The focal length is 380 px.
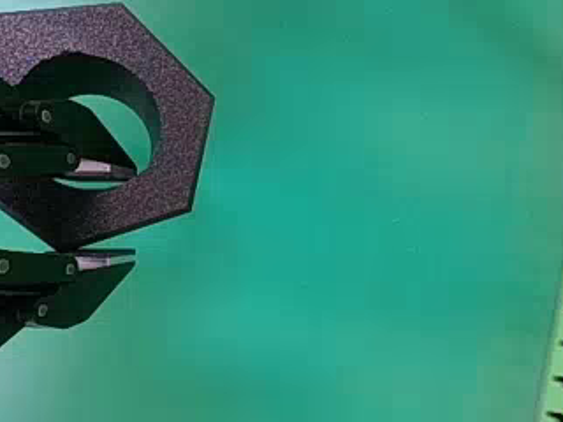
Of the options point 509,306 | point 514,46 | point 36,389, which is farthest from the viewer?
point 509,306

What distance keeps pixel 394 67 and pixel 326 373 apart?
15.42 inches

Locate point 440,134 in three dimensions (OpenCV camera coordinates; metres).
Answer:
(0.203, -0.098, 0.481)

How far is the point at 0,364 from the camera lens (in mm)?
408

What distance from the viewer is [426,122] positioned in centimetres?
47.8

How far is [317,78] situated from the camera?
0.462 meters

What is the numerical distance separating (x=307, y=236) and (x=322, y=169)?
0.084m

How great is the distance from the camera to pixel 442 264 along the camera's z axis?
495 mm

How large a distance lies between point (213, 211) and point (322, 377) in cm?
24.6

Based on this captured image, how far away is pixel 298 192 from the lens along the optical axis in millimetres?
463

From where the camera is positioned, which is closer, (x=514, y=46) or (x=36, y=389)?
(x=36, y=389)

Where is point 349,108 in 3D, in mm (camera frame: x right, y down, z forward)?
(83, -127, 467)

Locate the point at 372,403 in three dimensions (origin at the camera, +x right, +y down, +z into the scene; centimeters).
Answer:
(11.7, 25.0, 48.5)

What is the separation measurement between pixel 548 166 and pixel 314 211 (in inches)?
13.40

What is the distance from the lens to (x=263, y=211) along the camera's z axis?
45.8cm

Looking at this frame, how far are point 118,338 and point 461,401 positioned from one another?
461 mm

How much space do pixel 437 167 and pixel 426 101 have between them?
3.37 inches

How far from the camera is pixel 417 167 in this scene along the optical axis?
479 mm

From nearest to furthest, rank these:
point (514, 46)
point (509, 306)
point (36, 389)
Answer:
point (36, 389) < point (514, 46) < point (509, 306)

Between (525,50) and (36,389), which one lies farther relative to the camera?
(525,50)

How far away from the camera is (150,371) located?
1.430ft

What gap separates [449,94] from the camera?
1.568 feet

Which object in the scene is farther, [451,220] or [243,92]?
[451,220]
